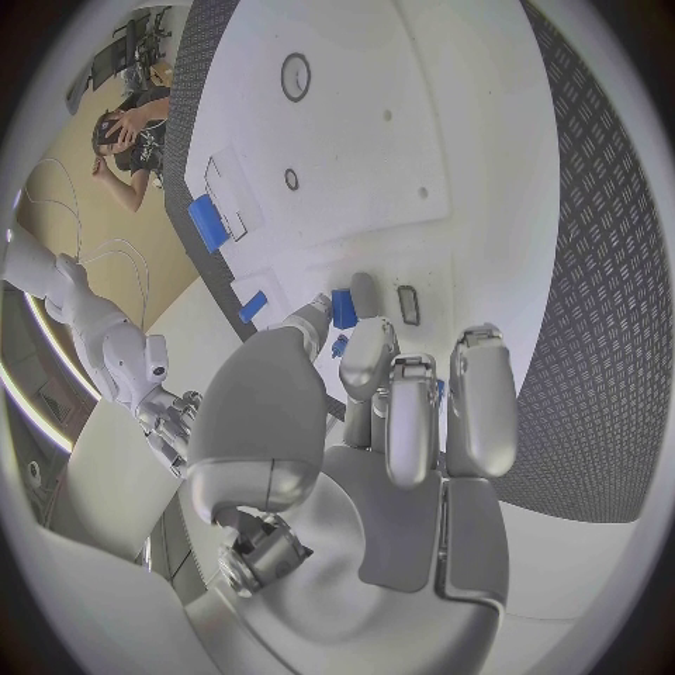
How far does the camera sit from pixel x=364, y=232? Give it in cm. 10.5 cm
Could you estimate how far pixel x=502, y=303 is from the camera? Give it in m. 0.075 m
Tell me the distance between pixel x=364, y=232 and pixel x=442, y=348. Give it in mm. 76 mm
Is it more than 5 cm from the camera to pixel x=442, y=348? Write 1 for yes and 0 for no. 1
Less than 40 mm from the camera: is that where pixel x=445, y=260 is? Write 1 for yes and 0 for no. 0
